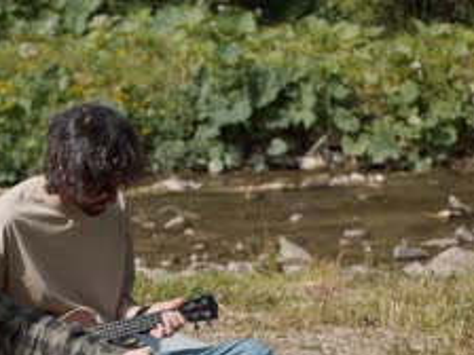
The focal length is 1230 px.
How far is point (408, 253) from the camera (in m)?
7.629
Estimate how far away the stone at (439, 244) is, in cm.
794.1
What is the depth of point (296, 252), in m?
7.711
